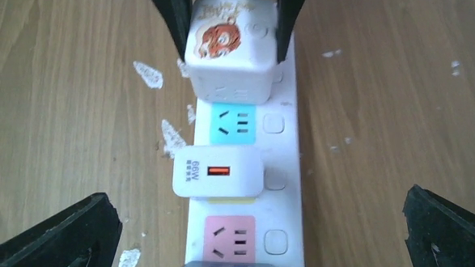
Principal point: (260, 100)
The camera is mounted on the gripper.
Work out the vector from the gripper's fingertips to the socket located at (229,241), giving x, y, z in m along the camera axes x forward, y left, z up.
(0.112, 0.021, -0.060)
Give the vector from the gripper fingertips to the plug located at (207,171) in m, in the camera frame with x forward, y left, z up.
(0.082, 0.030, -0.007)
